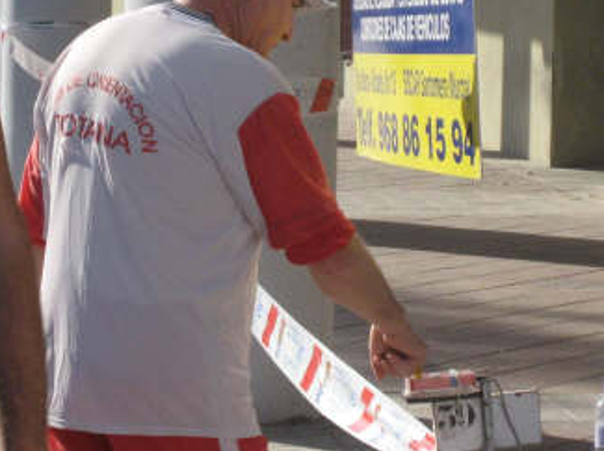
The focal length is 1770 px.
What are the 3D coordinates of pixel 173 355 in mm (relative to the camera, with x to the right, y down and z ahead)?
(-236, 239, 3274)

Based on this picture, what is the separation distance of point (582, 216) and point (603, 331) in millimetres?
4680

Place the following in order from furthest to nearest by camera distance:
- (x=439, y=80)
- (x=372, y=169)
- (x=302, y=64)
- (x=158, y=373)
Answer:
(x=372, y=169) → (x=302, y=64) → (x=439, y=80) → (x=158, y=373)

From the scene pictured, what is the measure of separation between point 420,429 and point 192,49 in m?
1.83

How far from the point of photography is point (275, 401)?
682 centimetres

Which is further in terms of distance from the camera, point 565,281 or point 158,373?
point 565,281

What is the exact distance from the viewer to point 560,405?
7.00 metres

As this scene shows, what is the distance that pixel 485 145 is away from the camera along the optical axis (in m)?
18.0

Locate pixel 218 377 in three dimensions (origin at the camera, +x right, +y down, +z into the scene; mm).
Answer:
(-155, 283, 3304)

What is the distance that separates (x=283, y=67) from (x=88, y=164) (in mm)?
3366

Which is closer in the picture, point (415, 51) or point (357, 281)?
point (357, 281)

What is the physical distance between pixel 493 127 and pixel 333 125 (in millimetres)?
11270

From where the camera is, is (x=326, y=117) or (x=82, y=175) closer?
(x=82, y=175)

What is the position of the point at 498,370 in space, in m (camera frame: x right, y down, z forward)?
(0.85, 0.63, 7.65)

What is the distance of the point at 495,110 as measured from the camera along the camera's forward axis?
18.0m

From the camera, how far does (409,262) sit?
1079 centimetres

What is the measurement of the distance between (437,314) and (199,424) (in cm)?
583

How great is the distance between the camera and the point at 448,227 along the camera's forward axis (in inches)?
490

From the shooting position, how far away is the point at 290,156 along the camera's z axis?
10.7 feet

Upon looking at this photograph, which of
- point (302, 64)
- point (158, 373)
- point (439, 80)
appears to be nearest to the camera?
point (158, 373)

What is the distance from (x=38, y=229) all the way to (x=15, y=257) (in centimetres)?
140

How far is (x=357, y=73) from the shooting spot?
5.78 meters

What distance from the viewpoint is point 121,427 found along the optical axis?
3.28m
